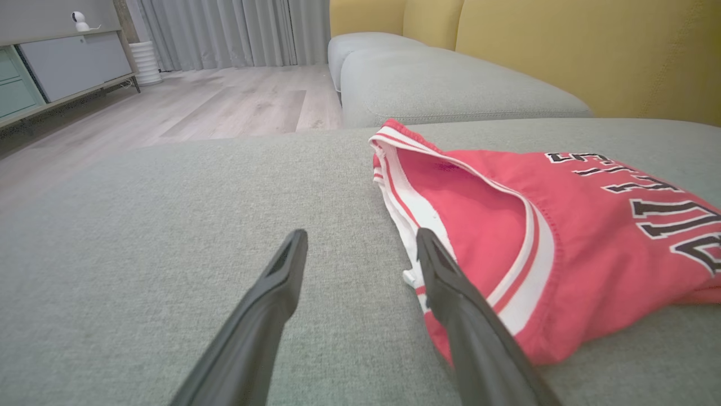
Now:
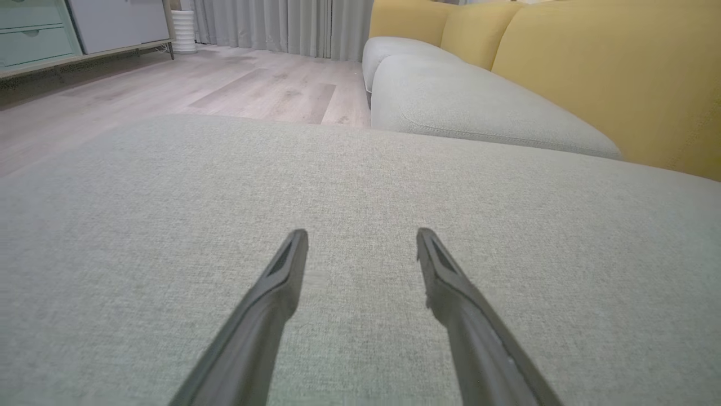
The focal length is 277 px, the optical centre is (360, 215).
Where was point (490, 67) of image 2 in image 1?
[453, 47]
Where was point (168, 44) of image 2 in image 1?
[132, 78]
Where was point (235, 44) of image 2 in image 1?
[200, 66]
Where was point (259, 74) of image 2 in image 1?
[228, 92]
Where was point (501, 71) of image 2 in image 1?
[464, 50]
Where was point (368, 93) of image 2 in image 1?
[338, 93]
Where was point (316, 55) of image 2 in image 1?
[283, 64]
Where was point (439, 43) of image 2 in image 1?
[401, 31]
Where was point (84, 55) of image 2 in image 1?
[48, 104]
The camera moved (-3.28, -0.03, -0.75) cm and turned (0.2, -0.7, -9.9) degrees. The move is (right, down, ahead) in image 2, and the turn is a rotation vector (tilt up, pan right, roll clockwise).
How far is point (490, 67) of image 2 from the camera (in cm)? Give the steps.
In image 1: (453, 47)
Lens distortion: small
With the camera's turn undone = (453, 47) rotated by (-0.2, 0.7, 9.9) degrees = (484, 66)
Parallax in x = 484 - 490 = -6 px, too small to triangulate
Depth ≈ 150.3 cm
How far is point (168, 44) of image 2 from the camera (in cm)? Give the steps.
In image 1: (132, 78)
Lens distortion: too large to triangulate
Depth ≈ 230.3 cm
